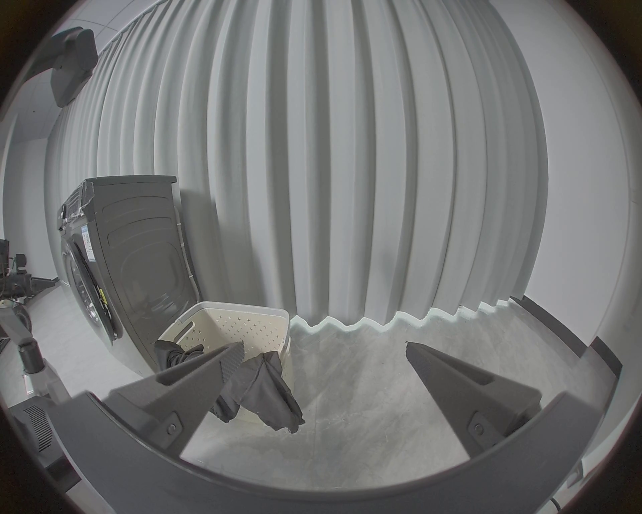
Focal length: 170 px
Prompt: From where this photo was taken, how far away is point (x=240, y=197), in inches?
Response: 30.2 inches, roughly.

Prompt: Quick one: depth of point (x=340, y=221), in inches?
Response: Maybe 30.6 inches.

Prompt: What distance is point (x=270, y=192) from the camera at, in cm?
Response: Close to 70.1 centimeters.

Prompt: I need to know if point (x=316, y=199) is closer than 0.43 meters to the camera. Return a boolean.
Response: false

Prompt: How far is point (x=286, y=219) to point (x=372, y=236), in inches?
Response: I'd say 16.3 inches.

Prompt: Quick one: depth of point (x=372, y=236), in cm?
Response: 81.3 centimeters or so.

